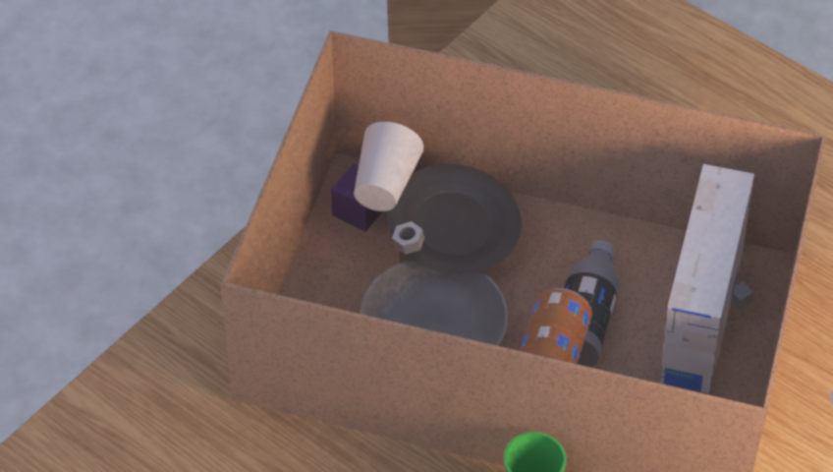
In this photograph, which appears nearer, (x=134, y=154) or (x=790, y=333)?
(x=790, y=333)

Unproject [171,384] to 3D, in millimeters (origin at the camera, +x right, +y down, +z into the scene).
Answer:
(-287, 174, 2507)

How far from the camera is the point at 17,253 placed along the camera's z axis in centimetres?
383.2

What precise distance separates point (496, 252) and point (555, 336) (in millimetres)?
201

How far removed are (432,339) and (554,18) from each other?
74.1 cm

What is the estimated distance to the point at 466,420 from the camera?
7.846ft

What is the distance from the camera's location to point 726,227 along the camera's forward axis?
2.434 m

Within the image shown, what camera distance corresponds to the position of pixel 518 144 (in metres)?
2.621

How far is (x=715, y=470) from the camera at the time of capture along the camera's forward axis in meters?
2.331

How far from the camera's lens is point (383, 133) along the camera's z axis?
2.567 metres

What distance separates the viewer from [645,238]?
8.687ft

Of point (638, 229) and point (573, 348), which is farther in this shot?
point (638, 229)

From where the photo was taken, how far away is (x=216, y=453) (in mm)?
2448

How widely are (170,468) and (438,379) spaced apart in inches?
13.18

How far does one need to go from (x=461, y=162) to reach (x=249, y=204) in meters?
1.283

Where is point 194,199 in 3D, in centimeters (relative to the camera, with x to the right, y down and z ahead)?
(-40.5, -6.7, 391.4)

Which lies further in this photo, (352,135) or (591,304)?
(352,135)
